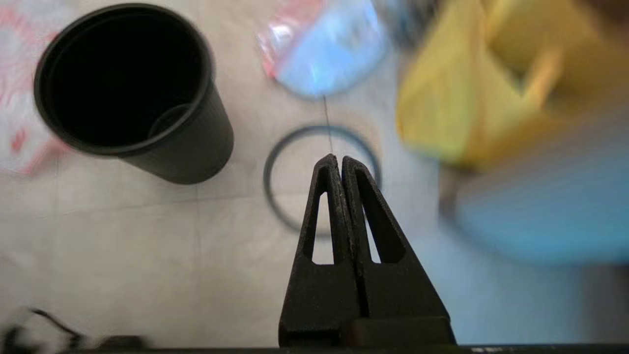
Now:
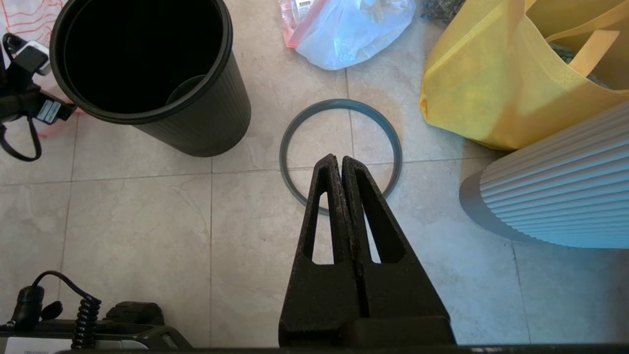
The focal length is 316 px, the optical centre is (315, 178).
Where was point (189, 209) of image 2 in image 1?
[174, 237]
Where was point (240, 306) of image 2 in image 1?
[228, 333]
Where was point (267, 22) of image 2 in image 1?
[248, 53]
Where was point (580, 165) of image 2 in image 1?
[539, 185]
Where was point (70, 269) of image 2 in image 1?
[53, 305]
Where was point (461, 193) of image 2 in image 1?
[438, 212]
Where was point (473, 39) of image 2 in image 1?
[441, 68]
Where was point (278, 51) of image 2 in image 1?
[259, 80]
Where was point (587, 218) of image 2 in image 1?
[551, 232]
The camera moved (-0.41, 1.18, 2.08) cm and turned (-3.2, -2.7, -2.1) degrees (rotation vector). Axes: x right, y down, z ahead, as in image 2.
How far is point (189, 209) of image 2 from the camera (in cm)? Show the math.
Match in image 1: (174, 237)
Lens distortion: small
With the camera's turn undone = (174, 237) rotated by (3.2, 2.7, 2.1) degrees = (191, 213)
Shift in y = 213 - 209 = 4 px, too small to triangulate
Depth ≈ 66.1 cm
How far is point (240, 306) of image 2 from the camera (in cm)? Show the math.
Match in image 1: (228, 333)
Lens distortion: small
With the camera's turn undone = (228, 333) rotated by (3.2, 2.7, 2.1) degrees = (241, 307)
Shift in x = 241 - 240 = 1 px, too small to triangulate
Depth ≈ 61.7 cm
